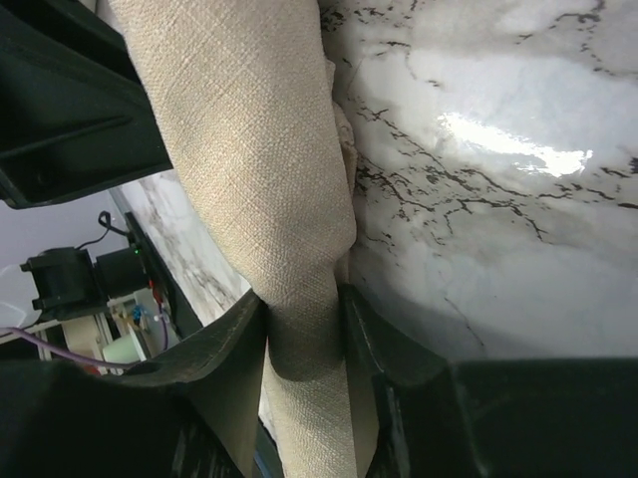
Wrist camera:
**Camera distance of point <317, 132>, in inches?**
4 in

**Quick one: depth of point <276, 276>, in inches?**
5 in

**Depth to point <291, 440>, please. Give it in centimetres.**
15 cm

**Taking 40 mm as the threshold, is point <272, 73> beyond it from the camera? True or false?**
true

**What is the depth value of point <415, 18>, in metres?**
0.09 m

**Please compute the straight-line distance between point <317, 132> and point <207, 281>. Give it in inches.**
10 in

